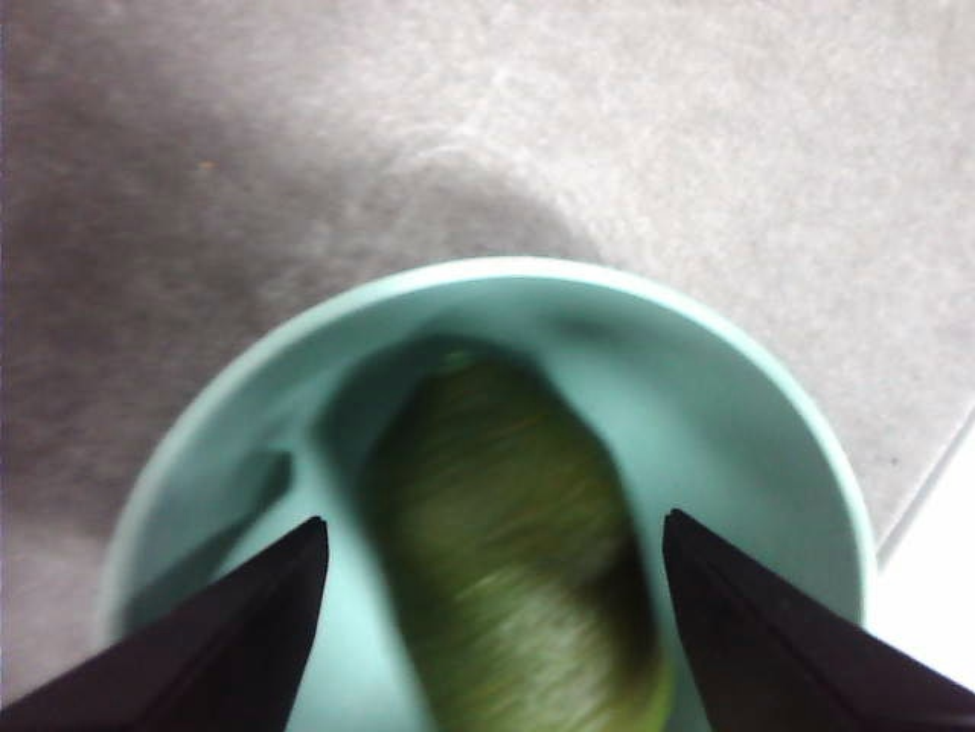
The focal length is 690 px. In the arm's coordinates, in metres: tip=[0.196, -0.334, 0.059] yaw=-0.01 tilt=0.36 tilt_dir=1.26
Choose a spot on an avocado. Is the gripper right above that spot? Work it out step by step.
Avocado: pixel (512, 555)
Going straight down, the gripper lands at: (504, 533)
Offset right in the image ~ 0.000 m
Offset up in the image ~ 0.000 m
Image right, in the arm's axes = (cos(yaw), sin(yaw)) = (cos(-0.01), sin(-0.01)) = (1.000, -0.010)
Image up, in the arm's axes = (-sin(yaw), cos(yaw)) = (0.010, 1.000)
Move = offset right * image right + offset up * image up = 0.000 * (1.000, -0.010) + 0.000 * (0.010, 1.000) = (0.000, 0.000) m
Goal = tip + move = (0.196, -0.334) + (0.000, 0.000) = (0.196, -0.334) m
Distance to move = sqrt(0.000**2 + 0.000**2) = 0.000 m
Lined up (within 0.02 m)? 0.000 < 0.02, so yes
